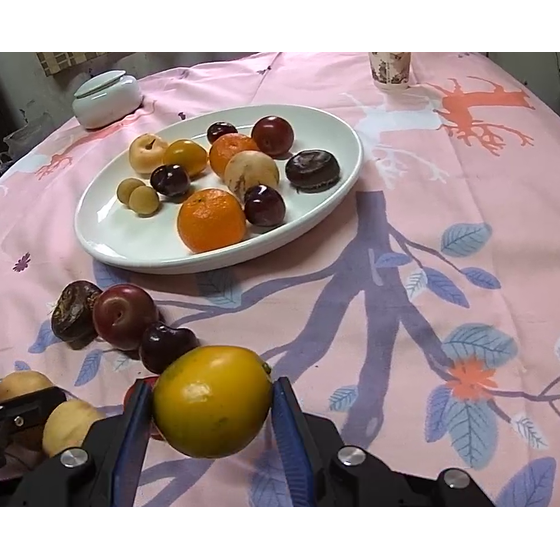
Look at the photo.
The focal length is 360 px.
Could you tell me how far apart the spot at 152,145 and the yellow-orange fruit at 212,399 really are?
31.9 centimeters
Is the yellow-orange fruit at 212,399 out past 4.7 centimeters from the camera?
yes
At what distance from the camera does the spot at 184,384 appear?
10.3 centimeters
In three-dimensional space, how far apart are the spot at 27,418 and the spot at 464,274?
25.8 centimeters
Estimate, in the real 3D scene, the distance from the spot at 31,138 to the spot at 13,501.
133.2 centimeters
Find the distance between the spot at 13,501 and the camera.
5.0 centimeters
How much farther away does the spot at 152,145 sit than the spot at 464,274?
13.6 centimeters
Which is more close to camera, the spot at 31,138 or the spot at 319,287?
the spot at 319,287
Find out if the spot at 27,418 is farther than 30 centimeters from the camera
no
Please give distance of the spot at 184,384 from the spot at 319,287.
13.0 centimeters
